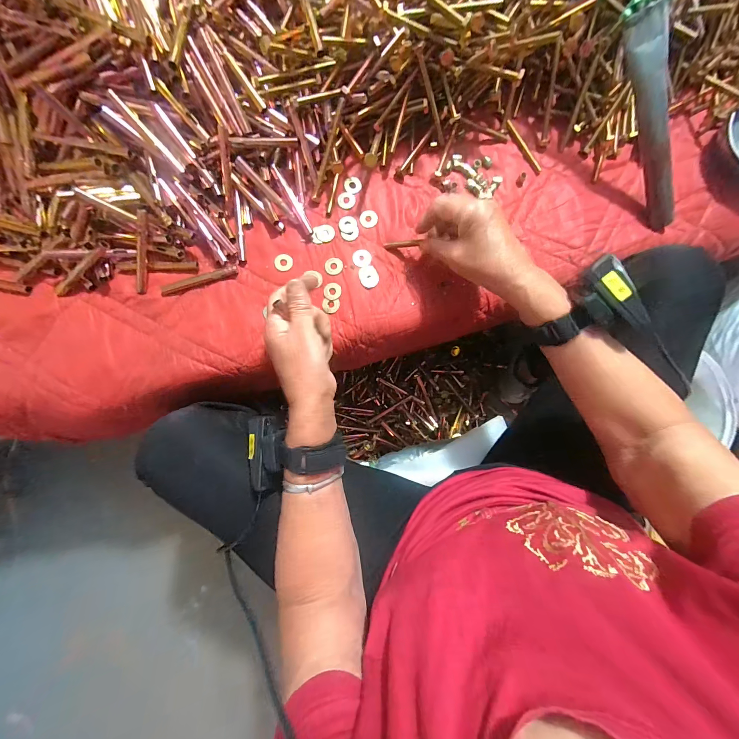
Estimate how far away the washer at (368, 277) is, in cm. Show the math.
Edges: (368, 265), (368, 289)
True size ≈ 3.0 cm
Size in pixels = 289 - 265 = 24 px
Focal length ≈ 310 px
Distance = focal length · true size / size in pixels = 310 · 3.0 / 24 = 38.8 cm
